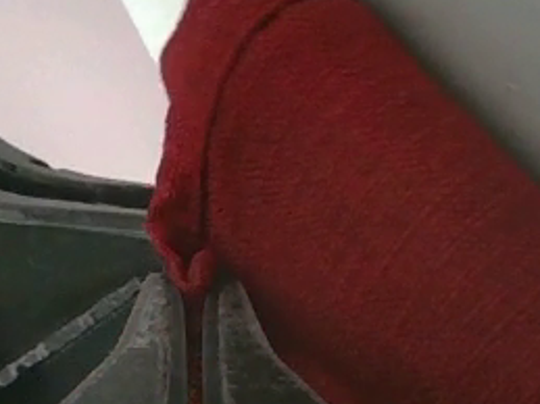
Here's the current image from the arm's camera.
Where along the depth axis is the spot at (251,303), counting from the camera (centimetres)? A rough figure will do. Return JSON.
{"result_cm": 14}
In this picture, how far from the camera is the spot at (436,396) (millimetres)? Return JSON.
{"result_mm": 118}
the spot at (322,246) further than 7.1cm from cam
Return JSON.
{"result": true}
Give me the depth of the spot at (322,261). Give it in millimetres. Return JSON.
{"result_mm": 128}
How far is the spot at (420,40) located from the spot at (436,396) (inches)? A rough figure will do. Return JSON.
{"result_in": 2}
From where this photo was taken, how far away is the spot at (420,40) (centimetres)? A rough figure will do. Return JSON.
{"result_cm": 14}
